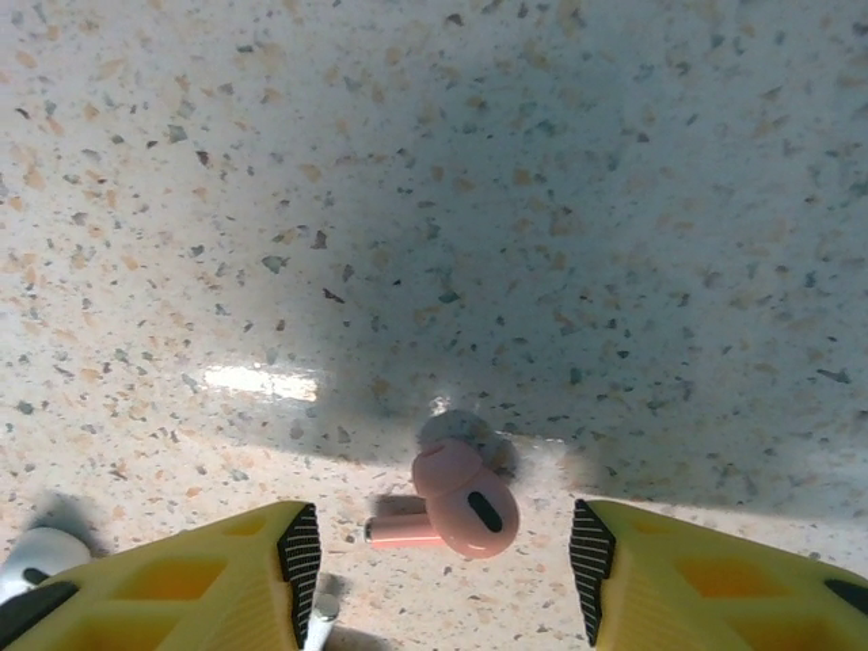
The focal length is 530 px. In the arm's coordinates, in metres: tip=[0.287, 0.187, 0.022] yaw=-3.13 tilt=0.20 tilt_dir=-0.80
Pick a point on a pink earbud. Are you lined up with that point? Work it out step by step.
Pink earbud: at (471, 511)
Going straight down, the gripper lands at: (445, 521)
Offset right in the image ≈ 0.005 m
Offset up in the image ≈ 0.002 m
Image right, in the arm's axes = (cos(yaw), sin(yaw)) = (cos(-3.13), sin(-3.13)) = (-1.000, -0.012)
Image up, in the arm's axes = (-sin(yaw), cos(yaw)) = (0.012, -1.000)
Move = offset right × image right + offset up × image up = 0.005 × (-1.000, -0.012) + 0.002 × (0.012, -1.000) = (-0.005, -0.002) m
Goal = tip + move = (0.287, 0.187) + (-0.005, -0.002) = (0.282, 0.185) m
Length of the move = √((-0.005)² + (-0.002)²) = 0.005 m
Lined up (within 0.02 m)? 0.005 < 0.02, so yes
